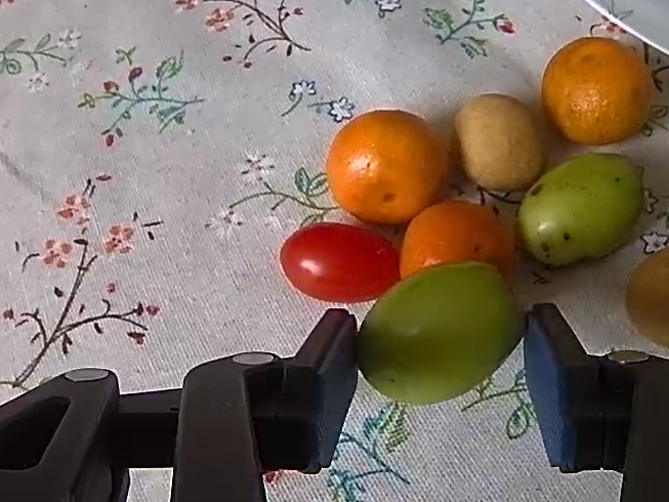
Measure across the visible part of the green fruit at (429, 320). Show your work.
Physical size: about 2.5 cm
Edges: (408, 277), (465, 392)
Apparent size = sqrt((465 - 408)^2 + (392 - 277)^2) = 128 px
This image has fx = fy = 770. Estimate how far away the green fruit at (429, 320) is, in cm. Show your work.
Distance = focal length * physical size / apparent size = 770 * 2.5 / 128 = 15.0 cm
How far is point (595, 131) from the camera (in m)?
0.223
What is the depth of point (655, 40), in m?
0.243
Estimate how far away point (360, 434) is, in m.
0.178
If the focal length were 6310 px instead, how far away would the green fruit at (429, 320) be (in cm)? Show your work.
Distance = focal length * physical size / apparent size = 6310 * 2.5 / 128 = 123.2 cm
